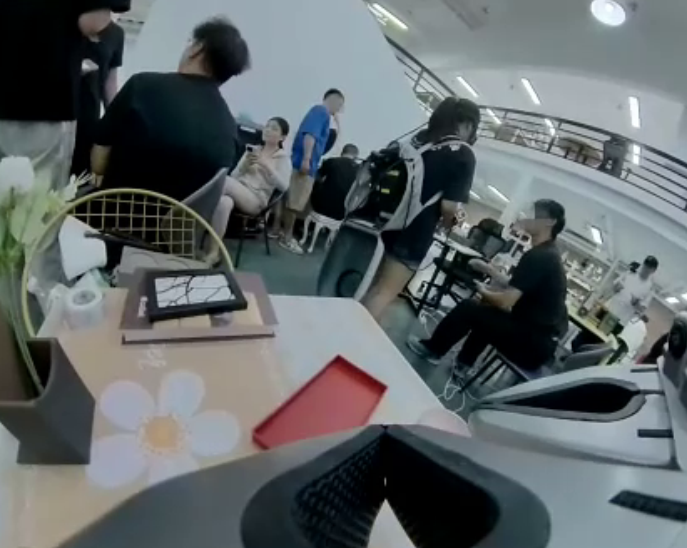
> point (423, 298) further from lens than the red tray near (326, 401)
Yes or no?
yes
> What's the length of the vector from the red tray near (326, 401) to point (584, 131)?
The distance is about 552 cm.
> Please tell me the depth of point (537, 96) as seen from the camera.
Looks like 317 cm.
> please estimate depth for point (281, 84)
That's 231 cm.
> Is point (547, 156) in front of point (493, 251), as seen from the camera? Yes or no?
no
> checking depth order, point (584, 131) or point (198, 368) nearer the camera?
It looks like point (198, 368) is nearer.
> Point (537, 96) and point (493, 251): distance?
About 329 cm, straight-line.
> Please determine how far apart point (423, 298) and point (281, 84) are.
About 259 cm.
